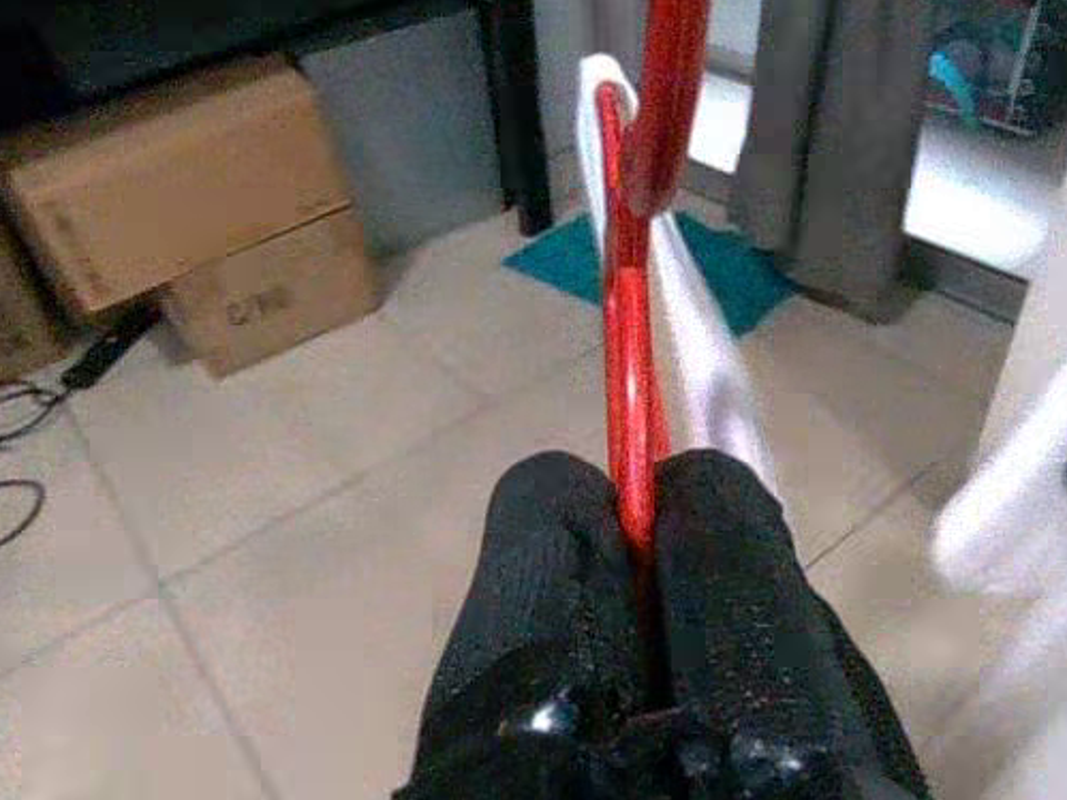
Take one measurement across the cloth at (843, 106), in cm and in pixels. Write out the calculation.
Physical span ≈ 22.8 cm
Edge pixels: (753, 93), (920, 118)
Span in pixels = sqrt((920 - 753)^2 + (118 - 93)^2) = 169 px
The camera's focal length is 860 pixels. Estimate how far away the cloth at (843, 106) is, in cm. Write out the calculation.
Distance = focal length * physical span / span in pixels = 860 * 22.8 / 169 = 116.0 cm
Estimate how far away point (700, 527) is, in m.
0.077
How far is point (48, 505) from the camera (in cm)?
124.0
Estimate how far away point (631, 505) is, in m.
0.084
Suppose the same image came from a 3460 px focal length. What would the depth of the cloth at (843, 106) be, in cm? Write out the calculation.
Distance = focal length * physical span / span in pixels = 3460 * 22.8 / 169 = 466.8 cm
